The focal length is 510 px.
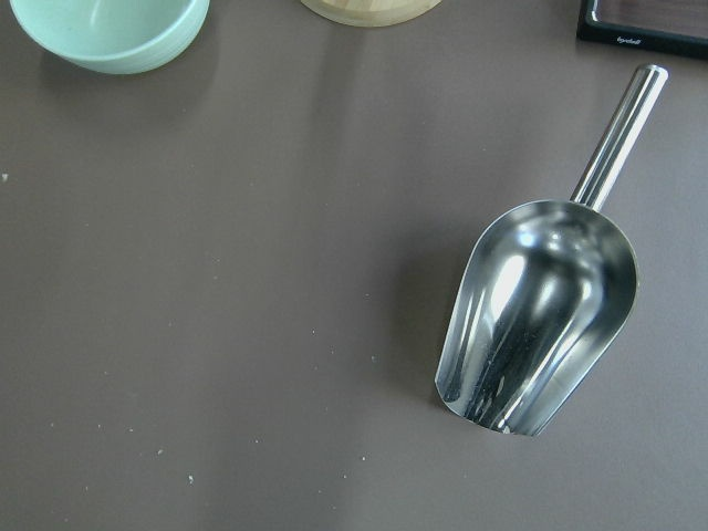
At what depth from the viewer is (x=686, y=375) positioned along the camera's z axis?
0.33 m

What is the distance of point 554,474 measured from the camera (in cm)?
32.2

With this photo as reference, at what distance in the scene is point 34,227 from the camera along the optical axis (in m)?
0.36

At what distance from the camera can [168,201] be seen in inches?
14.29

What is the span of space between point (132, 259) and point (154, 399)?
3.85 inches

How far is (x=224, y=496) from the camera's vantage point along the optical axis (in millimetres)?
330

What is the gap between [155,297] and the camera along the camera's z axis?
35.2 centimetres

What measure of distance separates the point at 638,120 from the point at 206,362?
310 mm

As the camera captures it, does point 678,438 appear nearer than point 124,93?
Yes

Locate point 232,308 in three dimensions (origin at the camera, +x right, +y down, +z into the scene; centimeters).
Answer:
(-8.3, 3.0, 34.9)

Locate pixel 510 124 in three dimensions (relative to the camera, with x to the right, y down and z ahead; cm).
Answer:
(10.9, -9.8, 36.0)

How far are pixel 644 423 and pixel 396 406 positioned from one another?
15.7 cm

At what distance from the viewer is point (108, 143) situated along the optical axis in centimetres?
37.2

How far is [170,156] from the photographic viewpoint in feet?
1.21

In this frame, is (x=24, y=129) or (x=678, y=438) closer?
(x=678, y=438)

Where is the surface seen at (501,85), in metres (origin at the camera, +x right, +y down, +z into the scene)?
(0.104, -0.127, 0.365)

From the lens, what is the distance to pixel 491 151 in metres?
0.36

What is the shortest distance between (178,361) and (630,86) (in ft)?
1.09

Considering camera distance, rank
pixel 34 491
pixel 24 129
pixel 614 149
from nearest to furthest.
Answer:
pixel 614 149 < pixel 34 491 < pixel 24 129

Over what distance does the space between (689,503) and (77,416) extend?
1.302 feet

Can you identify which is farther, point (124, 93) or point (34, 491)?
point (124, 93)

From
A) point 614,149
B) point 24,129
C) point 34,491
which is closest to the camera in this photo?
point 614,149
